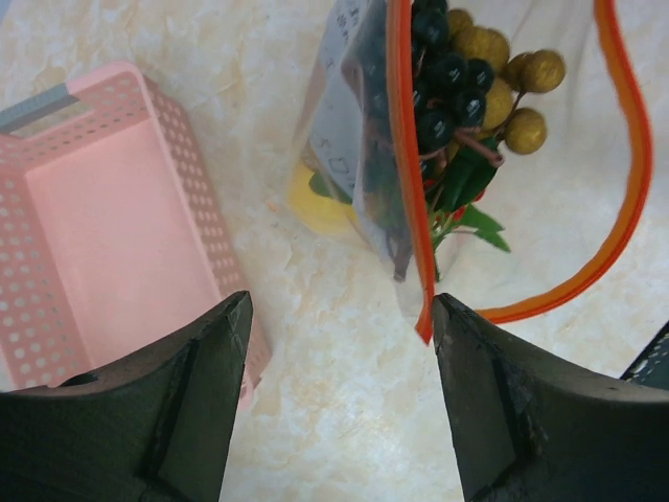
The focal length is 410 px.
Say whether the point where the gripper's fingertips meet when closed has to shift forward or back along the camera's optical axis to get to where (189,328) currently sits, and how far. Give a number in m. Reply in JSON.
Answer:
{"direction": "back", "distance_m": 0.041}

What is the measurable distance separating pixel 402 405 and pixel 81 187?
39.1cm

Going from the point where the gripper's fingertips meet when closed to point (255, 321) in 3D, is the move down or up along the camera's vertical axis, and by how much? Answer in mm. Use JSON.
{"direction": "down", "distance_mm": 49}

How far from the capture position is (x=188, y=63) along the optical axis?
1.304 ft

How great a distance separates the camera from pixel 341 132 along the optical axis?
0.594 feet

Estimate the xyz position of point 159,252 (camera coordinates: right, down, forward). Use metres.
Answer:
(-0.182, 0.001, 0.409)

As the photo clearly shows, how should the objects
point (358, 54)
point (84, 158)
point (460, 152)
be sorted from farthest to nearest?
point (84, 158) > point (460, 152) > point (358, 54)

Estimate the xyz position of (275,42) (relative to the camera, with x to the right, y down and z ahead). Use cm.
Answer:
(-6.1, -19.8, 38.5)

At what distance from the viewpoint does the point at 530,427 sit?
72 mm

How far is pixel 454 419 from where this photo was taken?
12.0 centimetres

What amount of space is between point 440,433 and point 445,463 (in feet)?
0.099

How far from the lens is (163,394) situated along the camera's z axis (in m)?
0.078

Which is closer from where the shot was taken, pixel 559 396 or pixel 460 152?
pixel 559 396

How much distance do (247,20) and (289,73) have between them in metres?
0.067

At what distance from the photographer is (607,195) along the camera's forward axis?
1.162 feet

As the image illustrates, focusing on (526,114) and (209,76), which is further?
(209,76)

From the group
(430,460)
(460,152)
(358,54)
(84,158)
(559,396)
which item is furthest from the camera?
(84,158)

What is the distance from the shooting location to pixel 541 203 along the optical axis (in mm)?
362

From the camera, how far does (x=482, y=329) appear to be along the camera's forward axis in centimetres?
10.5

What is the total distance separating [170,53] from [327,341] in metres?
0.322

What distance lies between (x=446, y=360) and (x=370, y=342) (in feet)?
0.878

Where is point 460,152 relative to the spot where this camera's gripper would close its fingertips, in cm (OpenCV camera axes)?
(5.8, -6.8, 5.0)

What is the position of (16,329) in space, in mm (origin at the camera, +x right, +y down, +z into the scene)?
(-291, 70, 362)

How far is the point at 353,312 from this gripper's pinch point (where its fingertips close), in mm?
244

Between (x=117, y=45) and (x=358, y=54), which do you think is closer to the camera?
(x=358, y=54)

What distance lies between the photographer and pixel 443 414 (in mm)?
385

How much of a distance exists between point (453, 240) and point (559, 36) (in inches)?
7.84
